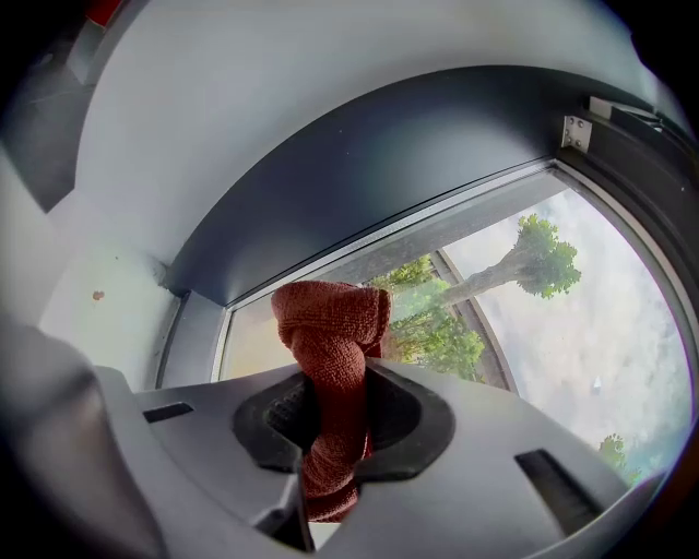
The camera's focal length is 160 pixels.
**what is distance of the rust-red terry cloth @ [328, 329] to the camera
A: 44 mm
B: 23 mm
C: 12 mm
D: 85 mm**
D

**Can you tell me whether the spot at pixel [323, 159] or the spot at pixel [245, 280] is closer to the camera?
A: the spot at pixel [245, 280]
B: the spot at pixel [323, 159]**
B

**Give me the depth of the spot at pixel [280, 162].
A: 56 mm
B: 120 mm**
B

**what is distance of the spot at pixel [409, 141] to the camera
A: 114 mm
B: 70 mm**
A

**What's the distance to the spot at pixel [501, 258] from the camera position?
A: 243 mm
B: 127 mm**
B

**Need depth of the spot at pixel [441, 178] from the camera.
A: 228 mm
B: 140 mm**
B

**I want to know how far the spot at pixel [271, 190] is from the camera.
A: 137 mm
B: 93 mm**
A

